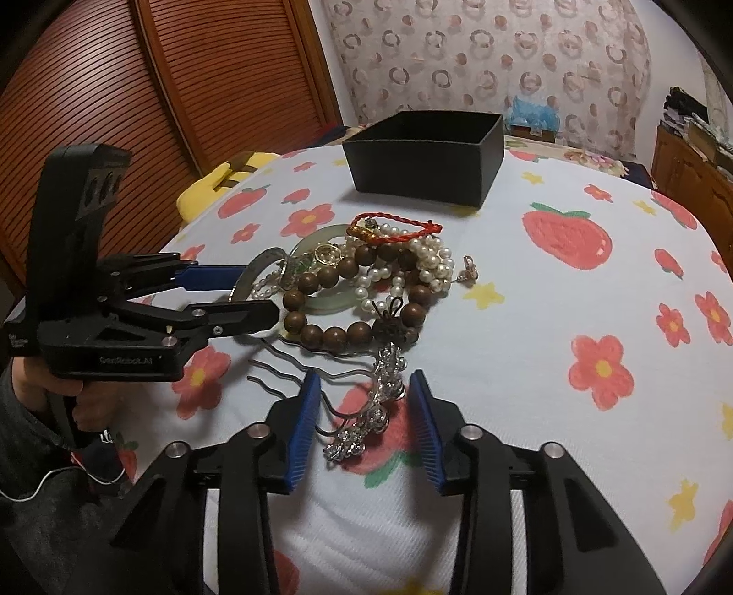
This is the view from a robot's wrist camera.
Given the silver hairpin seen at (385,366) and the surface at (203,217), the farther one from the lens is the surface at (203,217).
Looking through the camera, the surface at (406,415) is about 12.2 centimetres away.
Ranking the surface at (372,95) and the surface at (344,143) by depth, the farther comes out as the surface at (372,95).
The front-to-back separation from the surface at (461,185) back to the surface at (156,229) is 50.5 centimetres.
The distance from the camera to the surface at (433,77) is 145.4 centimetres.
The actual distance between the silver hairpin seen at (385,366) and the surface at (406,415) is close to 2.5 centimetres.
